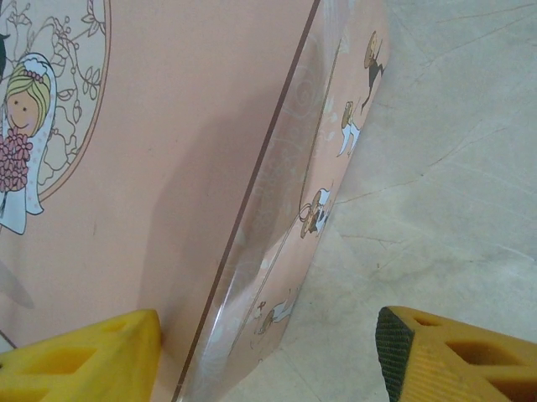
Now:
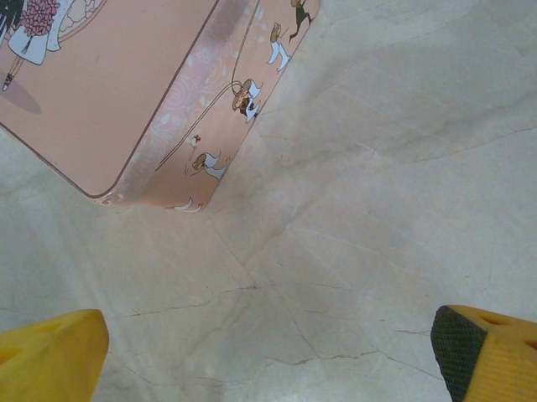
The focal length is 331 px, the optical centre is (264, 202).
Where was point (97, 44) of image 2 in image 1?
[90, 205]
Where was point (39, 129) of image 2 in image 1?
[36, 332]
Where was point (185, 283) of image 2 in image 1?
out of view
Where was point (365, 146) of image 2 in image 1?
[514, 252]
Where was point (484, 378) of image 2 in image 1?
on the gripper
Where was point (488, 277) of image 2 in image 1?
out of view
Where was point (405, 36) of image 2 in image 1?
out of view
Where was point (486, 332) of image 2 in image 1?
on the gripper
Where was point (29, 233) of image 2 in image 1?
hidden
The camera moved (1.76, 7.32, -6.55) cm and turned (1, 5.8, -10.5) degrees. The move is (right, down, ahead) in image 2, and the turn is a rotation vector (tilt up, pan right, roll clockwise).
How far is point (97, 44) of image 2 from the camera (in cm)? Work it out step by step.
Match in image 1: (90, 205)
Lens distortion: small
Without the rotation = (90, 205) rotated by (-1, -5.8, 10.5) degrees = (47, 174)
Disparity in y = 174 − 44 = 130 px
Pixels from centre = 174 − 202 = -28 px
Depth = (focal length × move down − pixels from centre × move ahead) / disparity = (331 × 7.32 − (-28) × (-6.55)) / 130 = (2422.92 − 183.4) / 130 = 2239.52 / 130 = 17.2 cm
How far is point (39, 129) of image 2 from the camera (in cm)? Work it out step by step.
Match in image 1: (36, 332)
Lens distortion: small
Without the rotation = (36, 332) rotated by (-1, -5.8, 10.5) degrees = (-42, 299)
Disparity in y = 299 − 129 = 170 px
Pixels from centre = 299 − 202 = 97 px
Depth = (focal length × move down − pixels from centre × move ahead) / disparity = (331 × 7.32 − 97 × (-6.55)) / 170 = (2422.92 − (-635.35)) / 170 = 3058.27 / 170 = 18.0 cm
